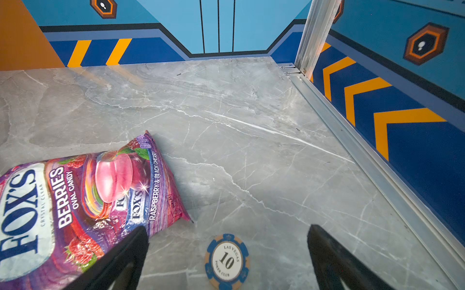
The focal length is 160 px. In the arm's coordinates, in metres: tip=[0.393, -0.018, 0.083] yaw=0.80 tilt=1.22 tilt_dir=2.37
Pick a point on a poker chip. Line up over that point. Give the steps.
Poker chip: at (226, 256)
Where the gripper would land: (224, 258)
Gap right in the image ≈ 0.002 m
Gap up in the image ≈ 0.002 m
Image right, in the arm's axes = (cos(yaw), sin(yaw)) = (cos(0.80), sin(0.80)) = (0.697, 0.717)
Image up, in the arm's axes = (-sin(yaw), cos(yaw)) = (-0.717, 0.697)
Move = gap right × image right + gap up × image up = 0.002 × (0.697, 0.717) + 0.002 × (-0.717, 0.697) = (0.000, 0.003) m
Target = tip + move = (0.393, -0.018) + (0.000, 0.003) = (0.393, -0.015) m
Length of the move = √(0.000² + 0.003²) = 0.003 m
Already lined up (within 0.02 m)? 0.003 < 0.02, so yes
